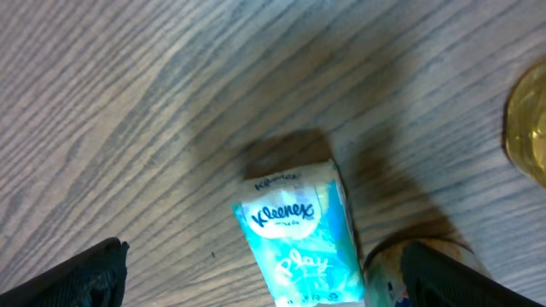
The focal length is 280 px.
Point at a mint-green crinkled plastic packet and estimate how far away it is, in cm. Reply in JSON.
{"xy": [291, 209], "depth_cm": 12.8}
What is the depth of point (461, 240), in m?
0.151
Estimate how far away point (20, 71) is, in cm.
15.2
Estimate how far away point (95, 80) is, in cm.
14.7
